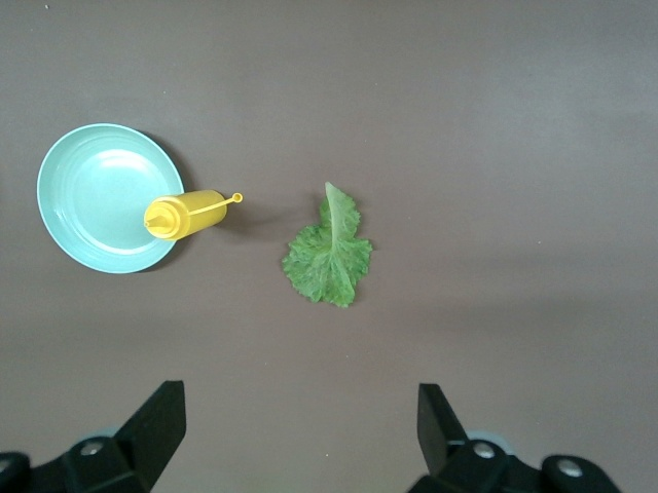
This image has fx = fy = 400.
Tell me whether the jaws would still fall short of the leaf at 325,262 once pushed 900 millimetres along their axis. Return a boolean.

False

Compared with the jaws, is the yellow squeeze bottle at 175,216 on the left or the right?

left

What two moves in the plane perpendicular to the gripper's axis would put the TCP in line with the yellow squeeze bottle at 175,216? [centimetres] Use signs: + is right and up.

-14.4, 6.4

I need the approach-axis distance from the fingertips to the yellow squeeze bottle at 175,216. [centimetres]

24.7

